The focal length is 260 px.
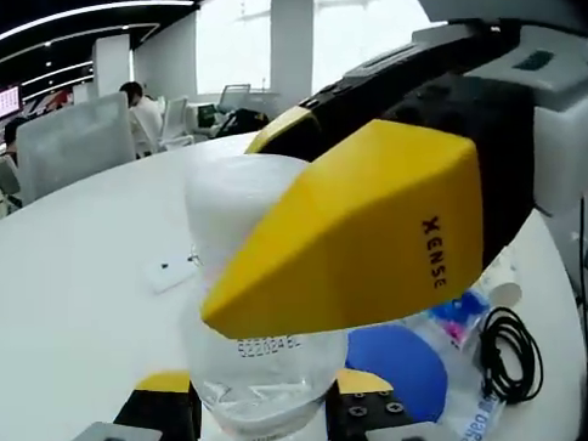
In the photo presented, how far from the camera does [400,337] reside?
0.20m

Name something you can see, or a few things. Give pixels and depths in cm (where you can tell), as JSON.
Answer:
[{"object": "clear plastic bottle", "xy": [263, 366]}, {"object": "white table", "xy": [57, 305]}, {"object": "coiled black cable", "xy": [509, 354]}, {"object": "blue packet", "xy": [459, 311], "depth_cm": 23.0}, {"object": "paper cup", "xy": [499, 293]}]

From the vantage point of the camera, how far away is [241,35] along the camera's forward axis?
2.85 meters

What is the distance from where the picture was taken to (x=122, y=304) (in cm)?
22.9

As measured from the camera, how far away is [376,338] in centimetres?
19.8

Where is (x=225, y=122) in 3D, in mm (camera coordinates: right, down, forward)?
(-686, -1025, 2458)

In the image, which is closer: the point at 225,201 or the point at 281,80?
the point at 225,201

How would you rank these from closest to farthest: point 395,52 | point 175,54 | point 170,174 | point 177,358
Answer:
point 395,52
point 177,358
point 170,174
point 175,54

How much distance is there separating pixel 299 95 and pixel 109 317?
117.94 inches

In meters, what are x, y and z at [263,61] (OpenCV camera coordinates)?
(-0.357, -2.064, 2.852)

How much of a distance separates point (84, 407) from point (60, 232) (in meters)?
0.39

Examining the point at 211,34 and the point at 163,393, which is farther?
the point at 211,34

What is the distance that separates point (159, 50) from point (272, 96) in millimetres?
3161

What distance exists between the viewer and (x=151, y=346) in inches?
7.52

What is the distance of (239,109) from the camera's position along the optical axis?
2.41 metres

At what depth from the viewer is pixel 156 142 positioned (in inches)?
64.92

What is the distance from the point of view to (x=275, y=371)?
6.9cm

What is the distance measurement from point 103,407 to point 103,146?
2.842ft
